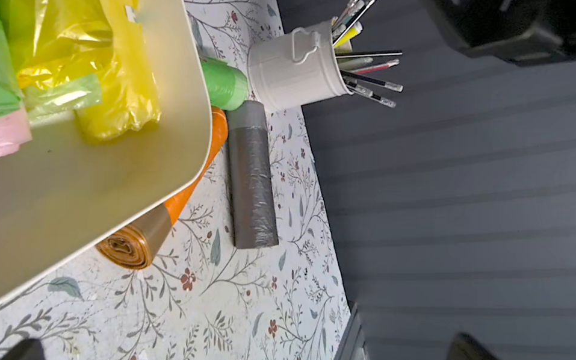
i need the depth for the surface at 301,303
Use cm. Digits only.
56.2
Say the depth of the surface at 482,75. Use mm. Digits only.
602
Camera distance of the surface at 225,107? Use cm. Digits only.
39.6
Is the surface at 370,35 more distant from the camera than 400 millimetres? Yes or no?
yes
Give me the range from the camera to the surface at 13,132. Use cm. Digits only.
17.5
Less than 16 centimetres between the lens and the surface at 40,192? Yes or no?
no
